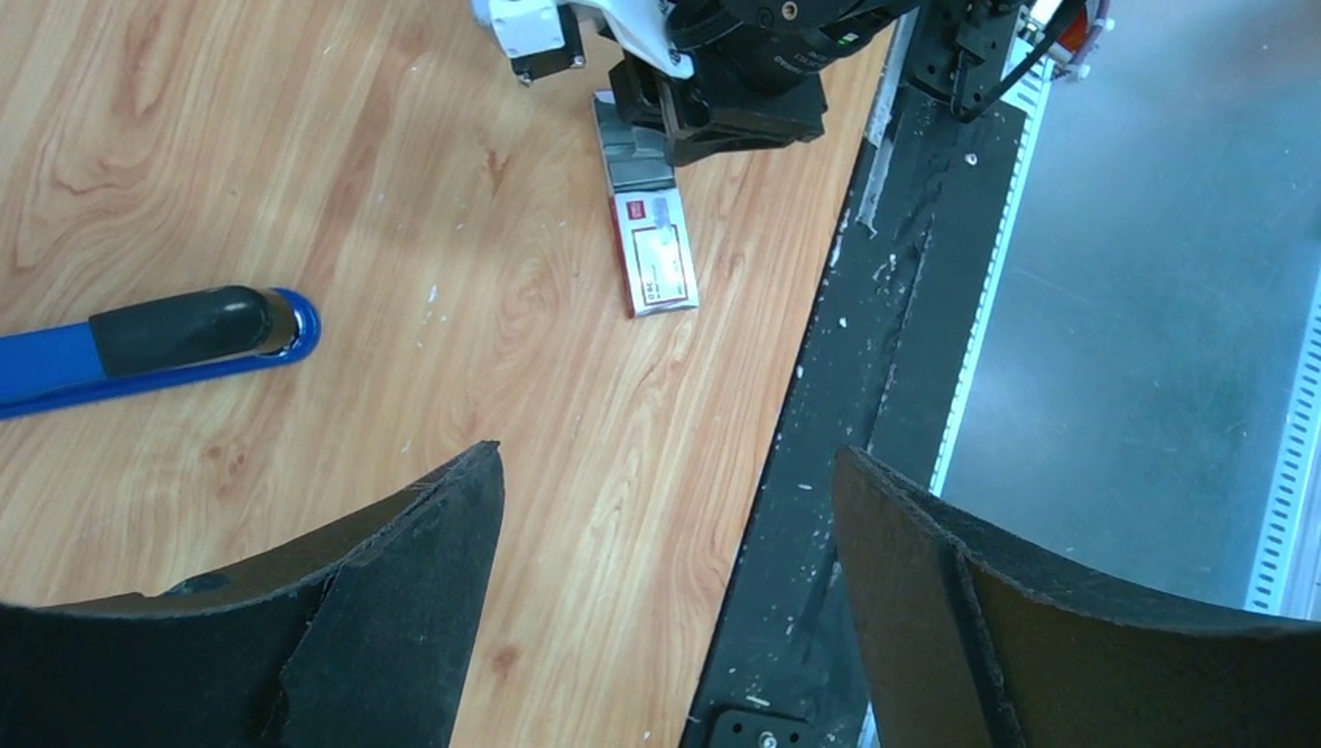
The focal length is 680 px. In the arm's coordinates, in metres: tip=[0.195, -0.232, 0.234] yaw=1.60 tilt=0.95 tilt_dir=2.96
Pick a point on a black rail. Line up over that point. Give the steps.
Black rail: pixel (873, 310)
Spot straight below the gripper: (544, 423)
Offset right in the image ≈ 0.207 m
Offset up in the image ≈ 0.073 m
Image right, in the arm's axes = (cos(yaw), sin(yaw)) = (cos(1.60), sin(1.60)) = (-0.029, 1.000)
Image up, in the arm's axes = (-sin(yaw), cos(yaw)) = (-1.000, -0.029)
Move = offset right × image right + offset up × image up = 0.207 × (-0.029, 1.000) + 0.073 × (-1.000, -0.029) = (-0.079, 0.205) m
Goal = tip + move = (0.195, -0.232) + (-0.079, 0.205) = (0.116, -0.027) m
Distance to move = √((-0.079)² + 0.205²) = 0.220 m
Already lined up (within 0.02 m)? 0.220 ≥ 0.02, so no
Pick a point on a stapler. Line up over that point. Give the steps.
Stapler: pixel (156, 332)
Spot straight below the gripper: (544, 423)
Offset right in the image ≈ -0.159 m
Offset up in the image ≈ 0.037 m
Image right, in the arm's axes = (cos(yaw), sin(yaw)) = (cos(1.60), sin(1.60)) = (-0.029, 1.000)
Image up, in the arm's axes = (-sin(yaw), cos(yaw)) = (-1.000, -0.029)
Move = offset right × image right + offset up × image up = -0.159 × (-0.029, 1.000) + 0.037 × (-1.000, -0.029) = (-0.032, -0.160) m
Goal = tip + move = (0.195, -0.232) + (-0.032, -0.160) = (0.163, -0.392) m
Distance to move = √((-0.032)² + (-0.160)²) = 0.163 m
Already lined up (within 0.02 m)? 0.163 ≥ 0.02, so no
